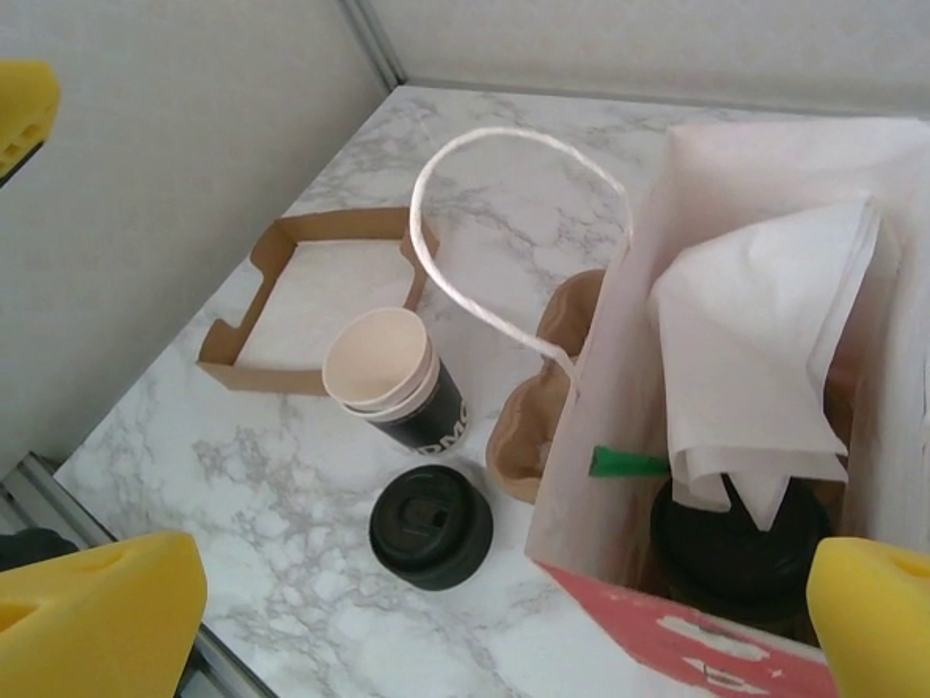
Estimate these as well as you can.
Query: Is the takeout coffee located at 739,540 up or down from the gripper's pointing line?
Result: down
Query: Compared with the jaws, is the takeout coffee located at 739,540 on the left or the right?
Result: right
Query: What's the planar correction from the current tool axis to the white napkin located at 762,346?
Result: right 0.122 meters, down 0.060 meters
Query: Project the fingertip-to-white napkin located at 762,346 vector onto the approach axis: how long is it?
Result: 0.197 meters
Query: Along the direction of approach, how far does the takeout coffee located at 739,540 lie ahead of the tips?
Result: 0.160 meters
